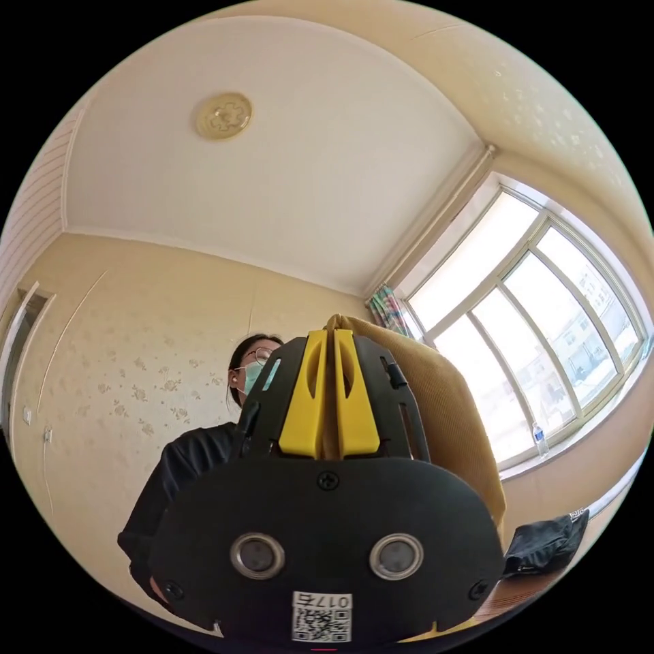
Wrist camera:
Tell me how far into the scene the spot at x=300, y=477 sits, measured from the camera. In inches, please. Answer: Roughly 1.8in from the viewpoint.
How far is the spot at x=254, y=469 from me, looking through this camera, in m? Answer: 0.046m, roughly.
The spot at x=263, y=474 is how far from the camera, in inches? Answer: Maybe 1.8in.
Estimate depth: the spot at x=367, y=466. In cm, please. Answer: About 4.8cm from the camera.
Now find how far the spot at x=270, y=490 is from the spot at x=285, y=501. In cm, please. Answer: Estimated: 0.6cm.
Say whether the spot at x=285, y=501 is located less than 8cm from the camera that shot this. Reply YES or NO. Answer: YES
